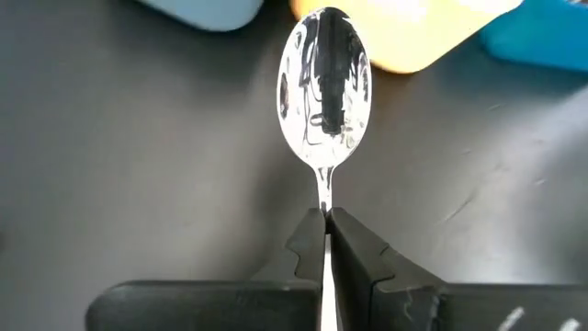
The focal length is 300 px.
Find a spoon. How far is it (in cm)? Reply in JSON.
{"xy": [325, 73], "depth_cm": 10.0}
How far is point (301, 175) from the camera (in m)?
0.192
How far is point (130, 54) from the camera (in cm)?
19.2
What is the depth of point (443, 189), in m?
0.213
